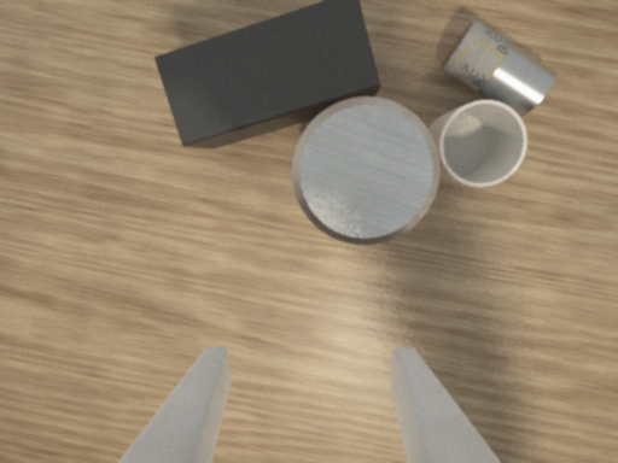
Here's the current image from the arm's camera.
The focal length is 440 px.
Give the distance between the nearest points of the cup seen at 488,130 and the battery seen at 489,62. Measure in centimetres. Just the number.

1.0

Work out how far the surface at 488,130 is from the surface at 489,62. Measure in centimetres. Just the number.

4.9

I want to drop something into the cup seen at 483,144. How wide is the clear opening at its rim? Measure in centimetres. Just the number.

4.5

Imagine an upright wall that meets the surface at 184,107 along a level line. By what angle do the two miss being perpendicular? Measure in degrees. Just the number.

0

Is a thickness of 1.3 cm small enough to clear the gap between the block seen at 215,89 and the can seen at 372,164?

no

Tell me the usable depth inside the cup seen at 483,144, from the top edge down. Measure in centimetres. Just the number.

5.3

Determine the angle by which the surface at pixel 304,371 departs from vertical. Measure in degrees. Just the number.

90

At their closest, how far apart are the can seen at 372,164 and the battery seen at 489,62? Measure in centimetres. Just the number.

5.1

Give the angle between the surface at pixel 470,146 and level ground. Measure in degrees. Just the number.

0

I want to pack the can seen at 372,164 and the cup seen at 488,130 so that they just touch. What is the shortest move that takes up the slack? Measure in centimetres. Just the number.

1.4

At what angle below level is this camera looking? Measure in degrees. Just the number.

80

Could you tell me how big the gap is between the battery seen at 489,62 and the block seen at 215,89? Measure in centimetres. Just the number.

4.7

